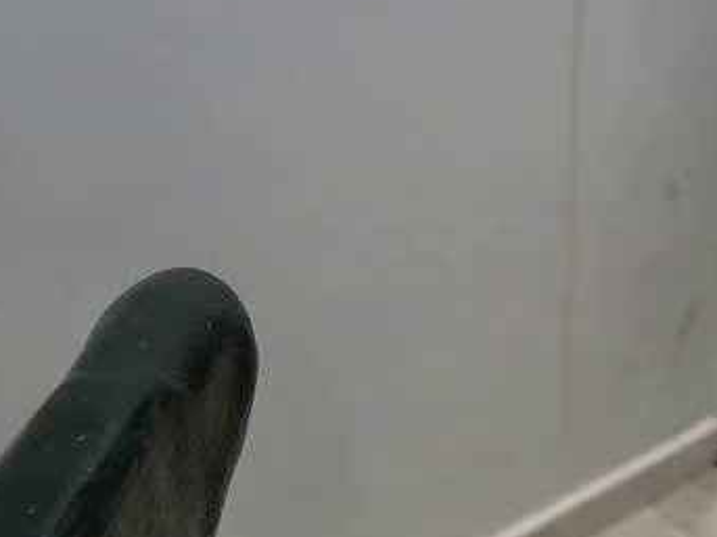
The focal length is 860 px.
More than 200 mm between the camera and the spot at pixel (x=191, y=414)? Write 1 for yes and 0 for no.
0
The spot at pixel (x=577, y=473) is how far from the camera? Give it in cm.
It's 95.3 cm away.
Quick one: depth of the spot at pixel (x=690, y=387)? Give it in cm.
The spot at pixel (x=690, y=387) sits about 98.1 cm away.
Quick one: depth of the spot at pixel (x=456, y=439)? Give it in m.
It's about 0.824 m away.
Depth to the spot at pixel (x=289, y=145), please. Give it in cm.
About 58.6 cm.
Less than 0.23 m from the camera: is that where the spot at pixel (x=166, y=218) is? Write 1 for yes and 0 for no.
0
